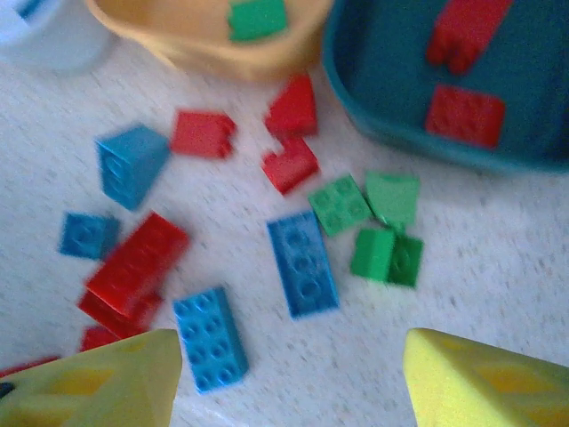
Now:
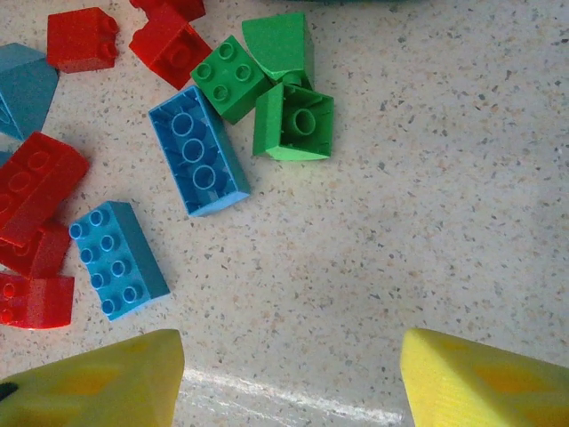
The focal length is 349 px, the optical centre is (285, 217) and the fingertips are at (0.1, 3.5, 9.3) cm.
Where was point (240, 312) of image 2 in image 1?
[313, 401]
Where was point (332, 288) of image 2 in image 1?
[397, 395]
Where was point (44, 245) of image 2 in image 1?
[143, 315]
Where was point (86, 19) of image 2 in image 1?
[213, 121]
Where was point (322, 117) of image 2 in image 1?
[414, 255]
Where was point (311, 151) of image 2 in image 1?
[403, 285]
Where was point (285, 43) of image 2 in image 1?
[401, 199]
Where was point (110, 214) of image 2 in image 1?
[214, 301]
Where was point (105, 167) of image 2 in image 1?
[203, 248]
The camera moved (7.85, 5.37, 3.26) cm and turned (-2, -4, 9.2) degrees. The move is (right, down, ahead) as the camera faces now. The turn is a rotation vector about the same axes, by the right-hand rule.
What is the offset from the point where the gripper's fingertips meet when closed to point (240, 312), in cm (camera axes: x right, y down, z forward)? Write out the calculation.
Same point in image 1: (313, 401)
Lens distortion: small
Corrected for the turn = (313, 401) rotated by (2, 4, -9.2) degrees = (365, 379)
Parallax in x = 365 - 240 = 125 px
Pixels from centre = 365 - 285 = 80 px
Depth = (focal length · move right - pixels from centre · move ahead) / parallax = (349 · 7.85 - 80 · 3.26) / 125 = (2739.65 - 260.8) / 125 = 2478.85 / 125 = 19.8 cm
Right of the camera = (x - centre x) · depth / focal length = (240 - 285) · 19.8 / 349 = -2.6 cm
Down from the camera = (y - centre y) · depth / focal length = (312 - 217) · 19.8 / 349 = 5.4 cm
From the fingertips = (right, down, depth) - fingertips = (-2.6, 5.4, 19.8) - (0.1, 3.5, 9.3) = (-2.7, 1.9, 10.5) cm
Between the fingers? no
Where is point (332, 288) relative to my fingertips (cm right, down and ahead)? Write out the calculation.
Same point in image 1: (397, 395)
Lens distortion: small
Corrected for the turn = (397, 395) rotated by (2, 4, -9.2) degrees = (449, 362)
Parallax in x = 449 - 332 = 117 px
Pixels from centre = 449 - 285 = 164 px
Depth = (focal length · move right - pixels from centre · move ahead) / parallax = (349 · 7.85 - 164 · 3.26) / 117 = (2739.65 - 534.64) / 117 = 2205.01 / 117 = 18.8 cm
Right of the camera = (x - centre x) · depth / focal length = (332 - 285) · 18.8 / 349 = 2.5 cm
Down from the camera = (y - centre y) · depth / focal length = (288 - 217) · 18.8 / 349 = 3.8 cm
From the fingertips = (right, down, depth) - fingertips = (2.5, 3.8, 18.8) - (0.1, 3.5, 9.3) = (2.4, 0.3, 9.5) cm
Between the fingers? no
